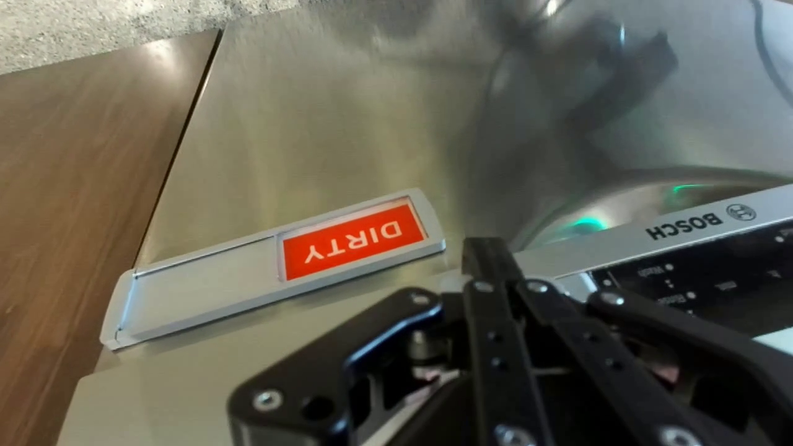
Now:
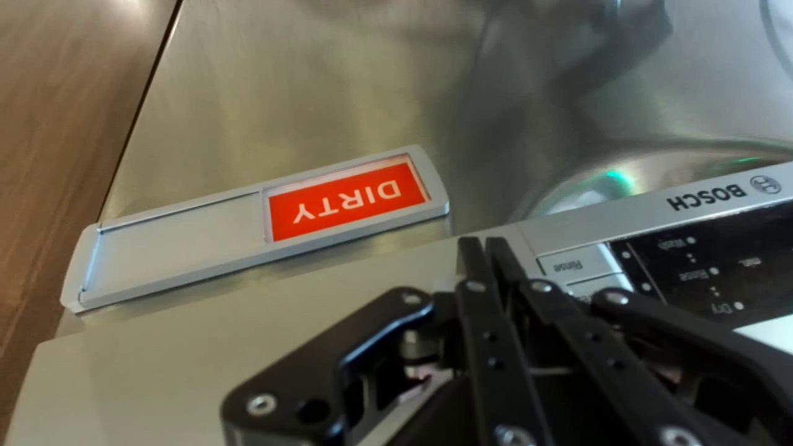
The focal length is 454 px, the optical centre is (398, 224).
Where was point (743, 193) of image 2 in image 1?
[719, 221]
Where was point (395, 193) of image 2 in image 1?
[396, 233]
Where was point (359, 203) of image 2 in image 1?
[364, 243]
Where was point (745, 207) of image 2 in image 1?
[721, 234]
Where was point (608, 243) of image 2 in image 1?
[590, 272]
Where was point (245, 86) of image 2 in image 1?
[265, 140]
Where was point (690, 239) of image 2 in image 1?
[668, 266]
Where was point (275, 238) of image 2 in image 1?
[288, 277]
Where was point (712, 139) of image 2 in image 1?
[695, 171]
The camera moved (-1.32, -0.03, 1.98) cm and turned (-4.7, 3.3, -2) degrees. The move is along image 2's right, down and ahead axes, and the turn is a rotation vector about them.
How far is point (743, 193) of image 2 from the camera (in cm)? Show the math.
In image 1: (719, 221)
Lens distortion: small
With the camera's turn undone = (719, 221) rotated by (4.7, -3.3, 2) degrees = (683, 195)
Disparity in x = 683 - 743 = -60 px
Pixels from centre = 683 - 398 = 285 px
Depth = (focal length · move right - pixels from centre · move ahead) / disparity = (454 · (-1.32) - 285 · 1.98) / (-60) = (-599.28 - 564.3) / (-60) = -1163.58 / (-60) = 19.4 cm
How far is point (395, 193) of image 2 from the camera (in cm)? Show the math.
In image 1: (396, 233)
Lens distortion: small
With the camera's turn undone = (396, 233) rotated by (4.7, -3.3, 2) degrees = (370, 195)
Disparity in x = 370 - 395 = -25 px
Pixels from centre = 370 - 398 = -28 px
Depth = (focal length · move right - pixels from centre · move ahead) / disparity = (454 · (-1.32) - (-28) · 1.98) / (-25) = (-599.28 - (-55.44)) / (-25) = -543.84 / (-25) = 21.8 cm
